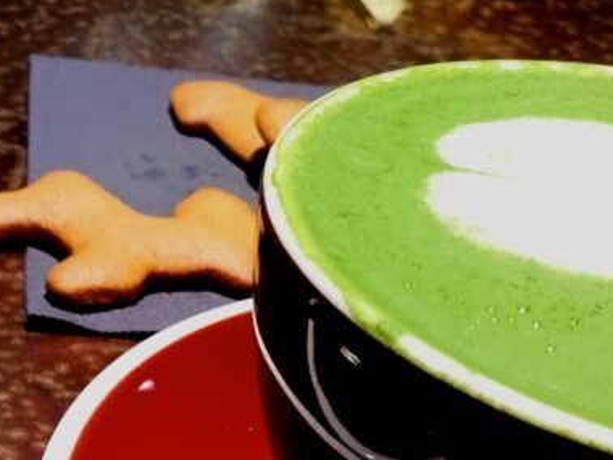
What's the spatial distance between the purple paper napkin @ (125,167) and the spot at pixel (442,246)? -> The real-world distance between the purple paper napkin @ (125,167) and the spot at pixel (442,246) is approximately 5.6 inches.
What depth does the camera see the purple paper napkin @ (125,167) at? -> The purple paper napkin @ (125,167) is at a depth of 17.2 inches.
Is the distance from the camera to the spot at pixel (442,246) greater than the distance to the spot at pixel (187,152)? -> no
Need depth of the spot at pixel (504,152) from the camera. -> The camera is separated from the spot at pixel (504,152) by 12.5 inches.
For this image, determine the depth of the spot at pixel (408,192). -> From the viewpoint of this photo, the spot at pixel (408,192) is 12.1 inches away.
